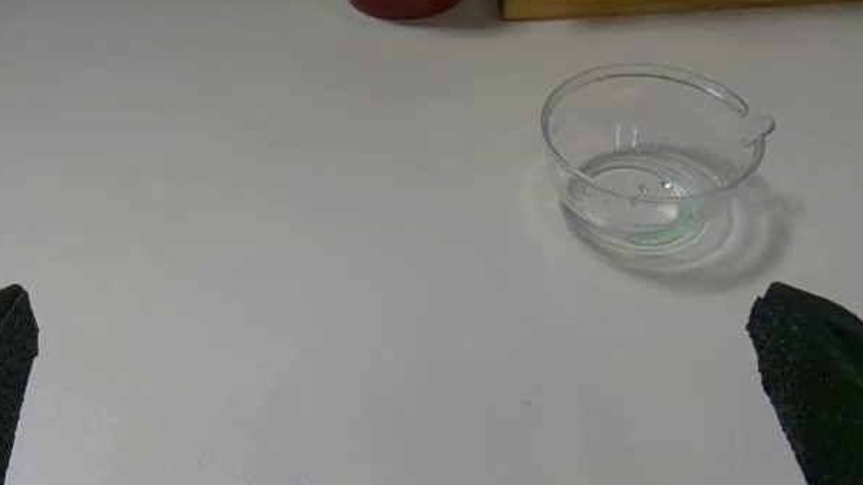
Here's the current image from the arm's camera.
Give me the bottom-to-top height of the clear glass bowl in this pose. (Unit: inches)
I'd say 1.0 inches.
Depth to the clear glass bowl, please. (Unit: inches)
I'd say 16.2 inches.
